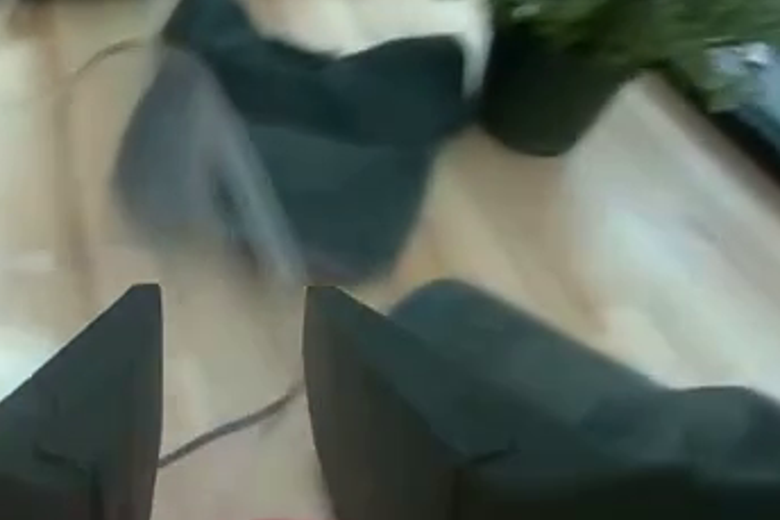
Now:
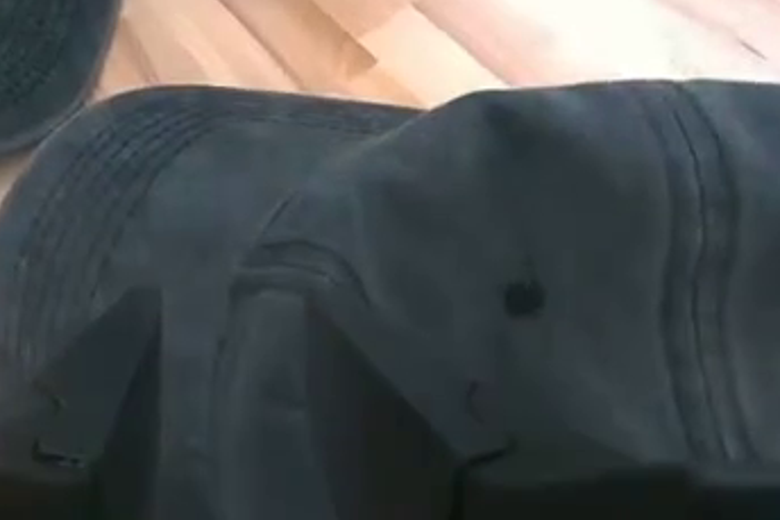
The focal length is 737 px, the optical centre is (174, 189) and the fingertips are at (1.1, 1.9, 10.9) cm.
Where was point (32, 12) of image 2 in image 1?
[377, 190]
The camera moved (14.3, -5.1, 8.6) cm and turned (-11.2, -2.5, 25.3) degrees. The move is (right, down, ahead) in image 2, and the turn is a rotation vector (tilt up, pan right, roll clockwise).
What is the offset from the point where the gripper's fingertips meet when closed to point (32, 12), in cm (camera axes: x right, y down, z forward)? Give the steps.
In image 1: (377, 190)
Lens distortion: small
Without the rotation = (377, 190) rotated by (11.2, 2.5, -25.3) degrees = (366, -51)
Parallax in x = 366 − 32 = 334 px
Pixels from centre = 366 − 174 = 192 px
Depth = (focal length × move right − pixels from centre × move ahead) ÷ parallax = (737 × 14.3 − 192 × 8.6) ÷ 334 = (10539.1 − 1651.2) ÷ 334 = 8887.9 ÷ 334 = 26.6 cm
Right of the camera = (x − centre x) × depth ÷ focal length = (32 − 174) × 26.6 ÷ 737 = -5.1 cm
Down from the camera = (y − centre y) × depth ÷ focal length = (12 − 189) × 26.6 ÷ 737 = -6.4 cm
Offset = (right, down, depth) − fingertips = (-5.1, -6.4, 26.6) − (1.1, 1.9, 10.9) = (-6.2, -8.3, 15.7) cm
Between the fingers? no
